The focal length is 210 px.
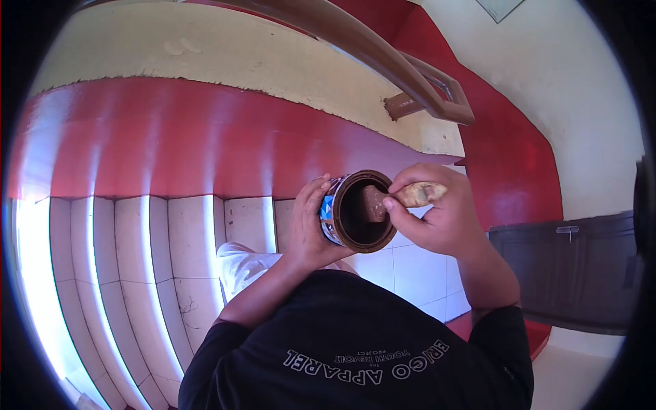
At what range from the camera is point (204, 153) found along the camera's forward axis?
883 millimetres

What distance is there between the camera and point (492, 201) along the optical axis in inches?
68.24

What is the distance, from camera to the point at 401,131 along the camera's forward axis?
1.628 ft

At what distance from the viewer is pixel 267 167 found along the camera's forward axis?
1153 mm

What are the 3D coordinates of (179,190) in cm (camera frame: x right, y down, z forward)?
(-79.8, -9.7, 91.1)

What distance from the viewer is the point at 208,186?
3.105ft

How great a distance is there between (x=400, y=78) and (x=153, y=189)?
1.175 meters

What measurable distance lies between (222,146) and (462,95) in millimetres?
1033

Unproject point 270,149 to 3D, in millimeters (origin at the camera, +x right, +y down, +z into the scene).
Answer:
(-324, -329, 1099)

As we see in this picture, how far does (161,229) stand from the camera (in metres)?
0.826

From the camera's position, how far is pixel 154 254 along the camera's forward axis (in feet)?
2.382

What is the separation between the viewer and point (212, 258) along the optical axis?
0.939 m

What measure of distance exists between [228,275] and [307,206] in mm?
478

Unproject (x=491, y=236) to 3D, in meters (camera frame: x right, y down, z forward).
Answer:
(1.600, 0.272, 1.608)

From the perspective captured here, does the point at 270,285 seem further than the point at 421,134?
No

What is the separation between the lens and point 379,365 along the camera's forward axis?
179mm

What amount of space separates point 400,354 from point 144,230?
1.091 metres

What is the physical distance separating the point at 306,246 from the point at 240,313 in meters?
0.174

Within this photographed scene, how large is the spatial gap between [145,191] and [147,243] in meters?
0.244
